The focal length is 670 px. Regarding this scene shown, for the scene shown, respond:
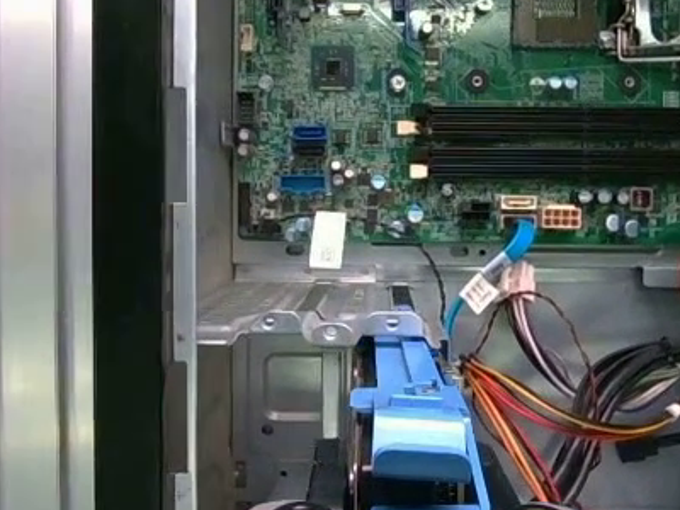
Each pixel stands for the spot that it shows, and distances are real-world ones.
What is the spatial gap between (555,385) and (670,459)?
0.304 feet

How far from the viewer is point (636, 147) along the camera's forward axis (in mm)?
320

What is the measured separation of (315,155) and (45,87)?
0.509ft

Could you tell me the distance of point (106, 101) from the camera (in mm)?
181

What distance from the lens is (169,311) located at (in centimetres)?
18.9

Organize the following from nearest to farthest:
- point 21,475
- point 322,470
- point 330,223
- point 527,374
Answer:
point 322,470, point 330,223, point 527,374, point 21,475

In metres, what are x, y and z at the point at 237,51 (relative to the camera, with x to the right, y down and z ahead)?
(-0.051, -0.101, 0.330)

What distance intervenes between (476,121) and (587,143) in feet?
0.182

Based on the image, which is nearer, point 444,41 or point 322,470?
point 322,470

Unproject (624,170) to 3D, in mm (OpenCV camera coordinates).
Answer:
(139, -41, 320)

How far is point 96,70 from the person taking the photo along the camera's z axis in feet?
0.591

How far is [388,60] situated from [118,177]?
0.184 meters

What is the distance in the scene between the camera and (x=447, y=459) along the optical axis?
0.120 metres

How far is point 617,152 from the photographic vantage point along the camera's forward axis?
1.047 feet

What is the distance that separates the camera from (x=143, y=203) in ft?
0.601

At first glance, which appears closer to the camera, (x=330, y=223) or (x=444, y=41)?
(x=330, y=223)

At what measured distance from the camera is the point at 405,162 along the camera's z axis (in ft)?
1.086

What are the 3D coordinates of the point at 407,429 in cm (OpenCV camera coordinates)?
(1.2, 3.2, 12.6)

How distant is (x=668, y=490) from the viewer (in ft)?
1.155

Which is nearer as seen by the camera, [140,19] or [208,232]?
[140,19]

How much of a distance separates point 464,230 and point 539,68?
0.088 metres

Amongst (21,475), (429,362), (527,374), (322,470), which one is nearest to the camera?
(322,470)

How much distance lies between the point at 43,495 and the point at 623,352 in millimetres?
312
